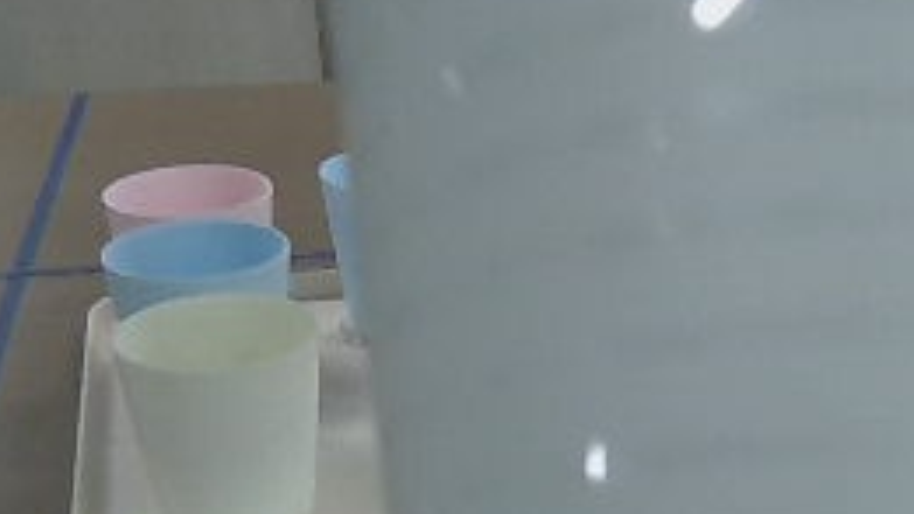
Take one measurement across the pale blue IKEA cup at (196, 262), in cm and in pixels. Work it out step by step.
Actual size ≈ 7.4 cm
Edges: (107, 274), (288, 251)
Size in the image = √((288 − 107)² + (274 − 251)²) = 182 px
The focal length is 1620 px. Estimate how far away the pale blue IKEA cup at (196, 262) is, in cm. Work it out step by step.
Depth = focal length × actual size ÷ size in the image = 1620 × 7.4 ÷ 182 = 65.9 cm
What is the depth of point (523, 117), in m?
0.143
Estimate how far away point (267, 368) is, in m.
0.589
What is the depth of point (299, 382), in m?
0.607
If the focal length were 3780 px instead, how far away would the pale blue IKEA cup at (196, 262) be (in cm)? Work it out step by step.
Depth = focal length × actual size ÷ size in the image = 3780 × 7.4 ÷ 182 = 153.7 cm
